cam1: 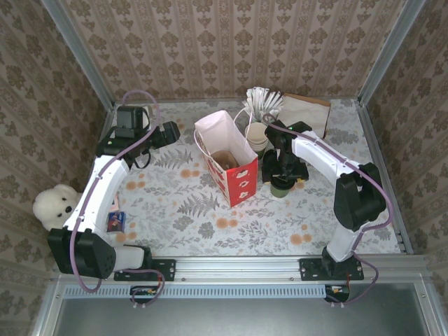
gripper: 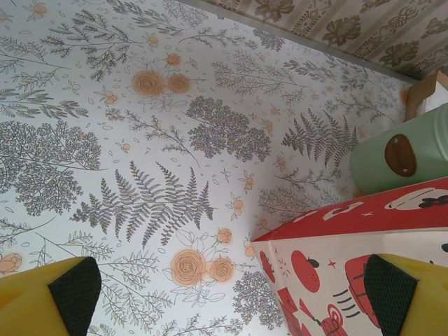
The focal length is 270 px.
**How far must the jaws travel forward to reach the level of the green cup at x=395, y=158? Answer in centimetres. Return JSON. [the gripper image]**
{"result_cm": 26.7}

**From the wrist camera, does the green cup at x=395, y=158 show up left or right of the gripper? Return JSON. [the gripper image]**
{"result": "right"}

